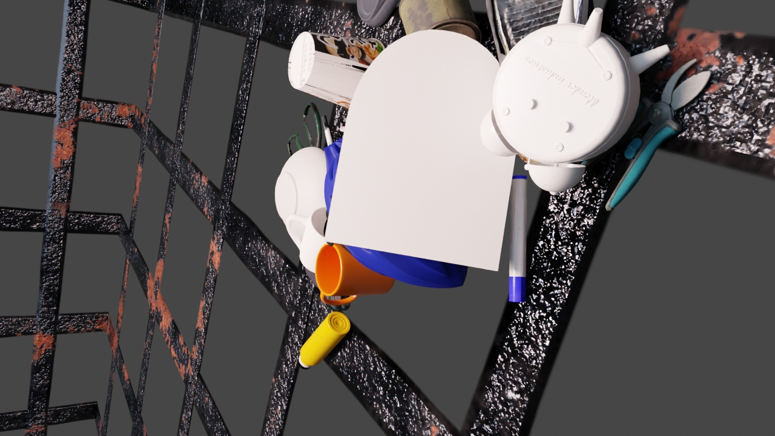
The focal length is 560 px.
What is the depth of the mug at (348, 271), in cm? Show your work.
Edge pixels: (315, 280), (394, 280)
True span across the view ≈ 11.9 cm
Apparent span = 394 - 315 = 79 px
Distance from the camera = focal length · true span / apparent span = 560 · 11.9 / 79 = 84.4 cm
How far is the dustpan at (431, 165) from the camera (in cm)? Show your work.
Edge pixels: (449, 31), (410, 256)
True span across the view ≈ 26.4 cm
Apparent span = √((449 - 410)² + (256 - 31)²) = 228 px
Distance from the camera = focal length · true span / apparent span = 560 · 26.4 / 228 = 64.8 cm
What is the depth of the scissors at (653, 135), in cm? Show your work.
Edge pixels: (695, 58), (609, 210)
True span across the view ≈ 16.3 cm
Apparent span = √((695 - 609)² + (210 - 58)²) = 175 px
Distance from the camera = focal length · true span / apparent span = 560 · 16.3 / 175 = 52.2 cm
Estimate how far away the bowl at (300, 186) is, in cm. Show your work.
Edge pixels: (307, 147), (304, 217)
True span across the view ≈ 12.6 cm
Apparent span = √((307 - 304)² + (217 - 147)²) = 70 px
Distance from the camera = focal length · true span / apparent span = 560 · 12.6 / 70 = 100.8 cm
